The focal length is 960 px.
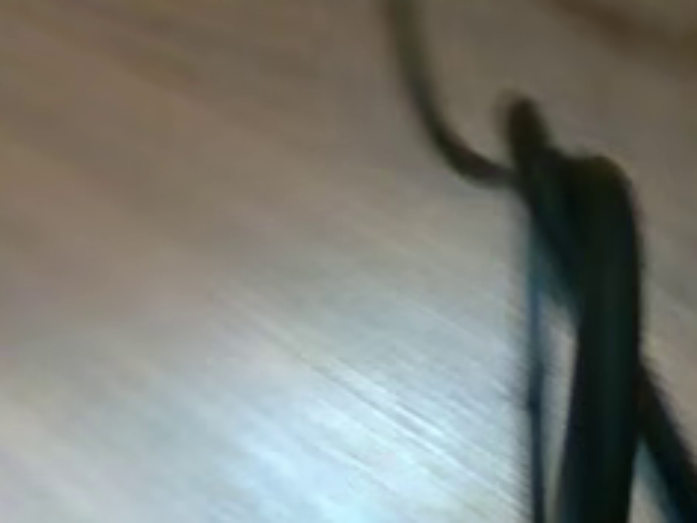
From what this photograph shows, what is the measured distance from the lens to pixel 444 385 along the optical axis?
0.258 meters

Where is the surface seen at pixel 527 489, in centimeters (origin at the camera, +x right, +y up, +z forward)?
(4.5, -5.8, 23.7)

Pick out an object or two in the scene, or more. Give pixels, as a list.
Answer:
- black cable [583,382]

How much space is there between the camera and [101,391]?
391 millimetres

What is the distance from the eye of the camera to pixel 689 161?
0.200 m

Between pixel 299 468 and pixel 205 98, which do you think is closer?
pixel 299 468

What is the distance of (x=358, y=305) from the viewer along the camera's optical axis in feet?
0.925

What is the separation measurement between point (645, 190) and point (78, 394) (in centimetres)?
26.6

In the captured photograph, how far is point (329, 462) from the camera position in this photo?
0.967 feet

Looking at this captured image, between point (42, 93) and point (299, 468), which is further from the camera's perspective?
point (42, 93)

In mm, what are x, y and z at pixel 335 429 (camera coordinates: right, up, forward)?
(-3, -50, 292)

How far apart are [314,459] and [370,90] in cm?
11.2

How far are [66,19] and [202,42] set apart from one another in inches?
3.43

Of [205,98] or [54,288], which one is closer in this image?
[205,98]

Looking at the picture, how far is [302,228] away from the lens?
11.77 inches

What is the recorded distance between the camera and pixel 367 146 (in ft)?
0.907

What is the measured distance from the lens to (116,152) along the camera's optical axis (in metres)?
0.375

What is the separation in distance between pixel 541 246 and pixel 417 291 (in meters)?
0.045
